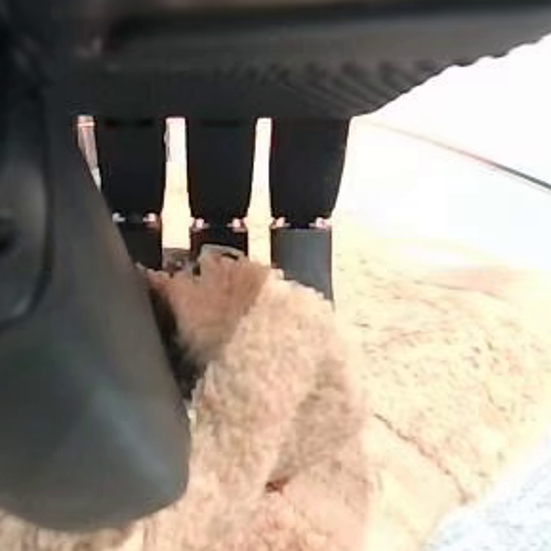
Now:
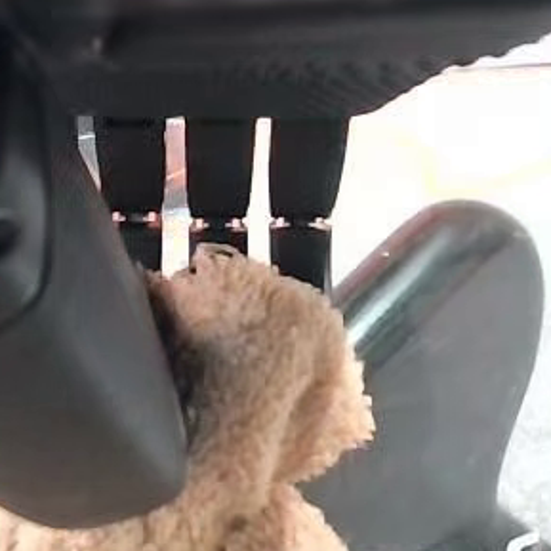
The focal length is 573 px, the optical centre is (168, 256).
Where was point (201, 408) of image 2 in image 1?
moved
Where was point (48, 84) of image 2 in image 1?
on the gripper
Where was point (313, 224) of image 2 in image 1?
on the gripper
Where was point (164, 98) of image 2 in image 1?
on the gripper
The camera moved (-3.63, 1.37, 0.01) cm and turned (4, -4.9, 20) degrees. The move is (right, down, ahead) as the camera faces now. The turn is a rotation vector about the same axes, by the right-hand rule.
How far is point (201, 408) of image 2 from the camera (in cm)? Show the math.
In image 1: it moved, so can't triangulate
Estimated depth: about 8.6 cm
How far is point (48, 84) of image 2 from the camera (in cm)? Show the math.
In image 1: it moves with the camera, so can't triangulate
Estimated depth: about 6.5 cm
